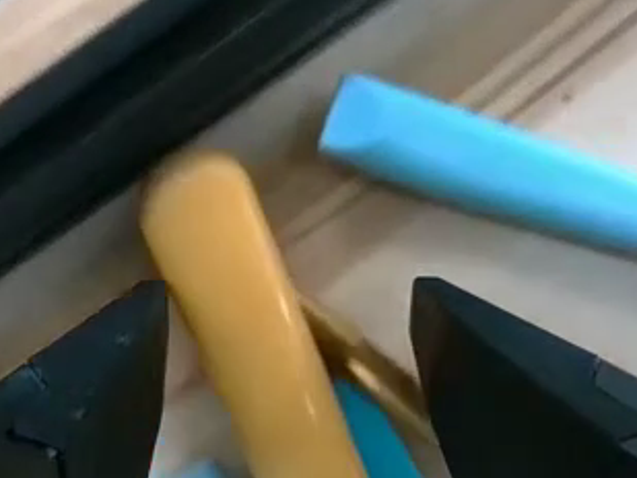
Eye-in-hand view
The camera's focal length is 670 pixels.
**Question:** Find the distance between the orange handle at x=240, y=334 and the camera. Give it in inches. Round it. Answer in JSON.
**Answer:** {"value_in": 4}

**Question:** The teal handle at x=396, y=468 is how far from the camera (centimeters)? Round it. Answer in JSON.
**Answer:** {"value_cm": 11}

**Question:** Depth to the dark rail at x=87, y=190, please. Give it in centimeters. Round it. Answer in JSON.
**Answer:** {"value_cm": 11}

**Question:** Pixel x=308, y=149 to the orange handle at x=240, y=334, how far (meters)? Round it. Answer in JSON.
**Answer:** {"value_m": 0.04}

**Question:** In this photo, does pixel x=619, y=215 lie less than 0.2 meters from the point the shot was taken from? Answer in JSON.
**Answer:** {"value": true}

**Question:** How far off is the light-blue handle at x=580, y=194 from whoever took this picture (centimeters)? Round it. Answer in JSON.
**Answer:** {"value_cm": 11}

